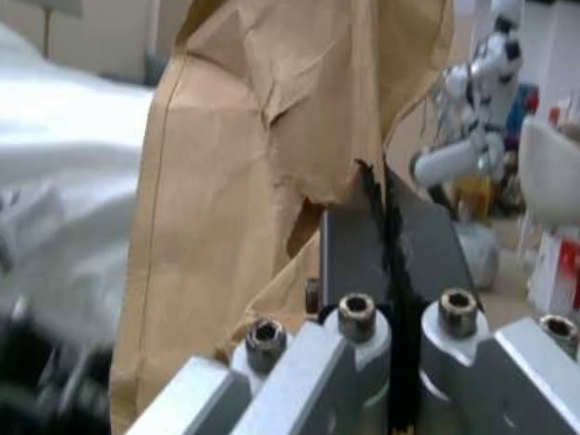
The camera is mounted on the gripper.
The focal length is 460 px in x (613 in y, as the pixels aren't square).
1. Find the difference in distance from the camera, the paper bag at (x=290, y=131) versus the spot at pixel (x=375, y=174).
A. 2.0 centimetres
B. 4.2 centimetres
A
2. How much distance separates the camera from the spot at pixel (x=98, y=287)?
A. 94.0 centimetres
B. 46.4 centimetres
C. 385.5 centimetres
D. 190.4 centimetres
B
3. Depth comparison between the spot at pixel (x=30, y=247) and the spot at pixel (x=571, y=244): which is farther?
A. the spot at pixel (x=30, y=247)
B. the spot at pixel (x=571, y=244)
B
